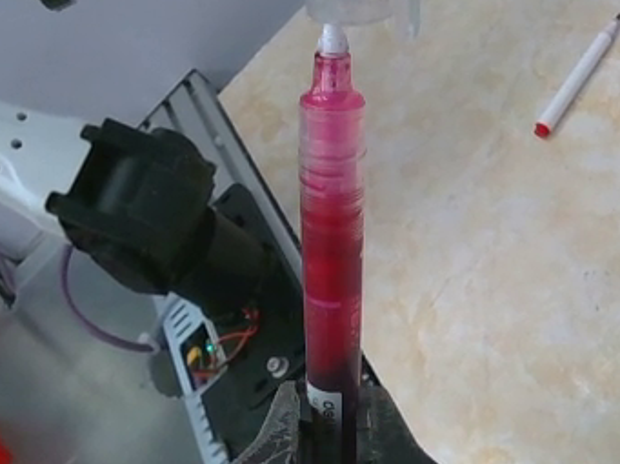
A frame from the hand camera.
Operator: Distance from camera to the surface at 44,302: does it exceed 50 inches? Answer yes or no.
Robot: no
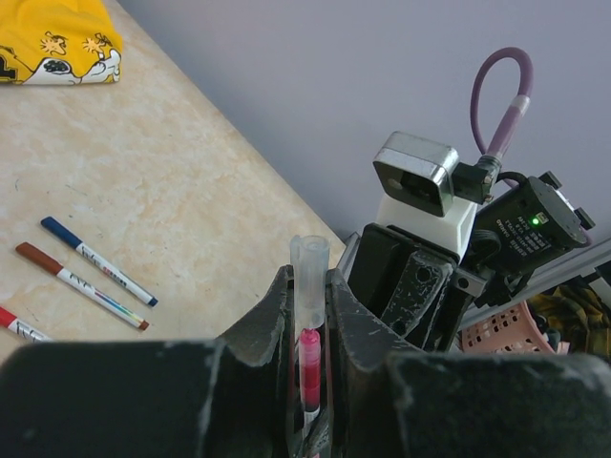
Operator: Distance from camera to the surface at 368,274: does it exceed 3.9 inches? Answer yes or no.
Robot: yes
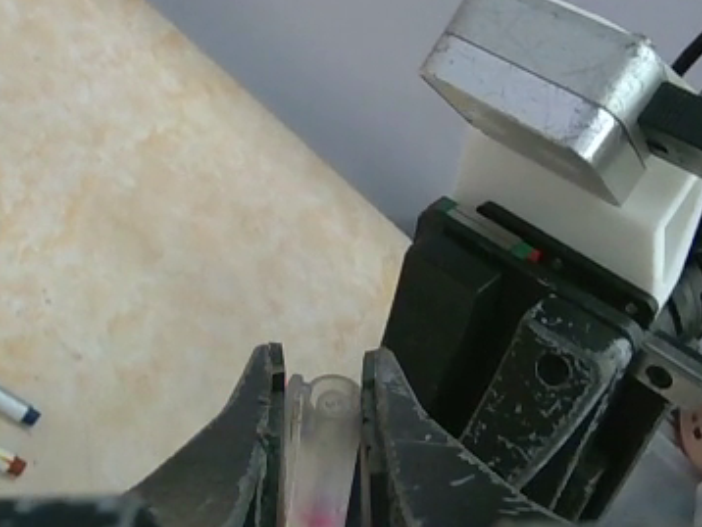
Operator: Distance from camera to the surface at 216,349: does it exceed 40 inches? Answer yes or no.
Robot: no
